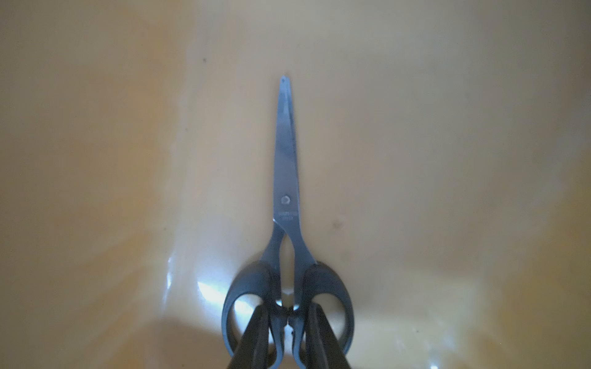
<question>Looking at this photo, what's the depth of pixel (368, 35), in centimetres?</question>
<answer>The depth is 7.1 cm.</answer>
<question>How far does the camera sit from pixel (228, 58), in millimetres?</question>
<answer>It's 74 mm away.</answer>
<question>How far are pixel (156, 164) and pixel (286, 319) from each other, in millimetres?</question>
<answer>About 84 mm apart.</answer>
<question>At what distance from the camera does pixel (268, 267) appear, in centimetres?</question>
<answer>I'd say 9.1 cm.</answer>
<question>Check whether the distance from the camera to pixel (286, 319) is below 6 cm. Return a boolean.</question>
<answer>false</answer>
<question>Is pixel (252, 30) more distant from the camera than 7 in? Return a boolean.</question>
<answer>false</answer>
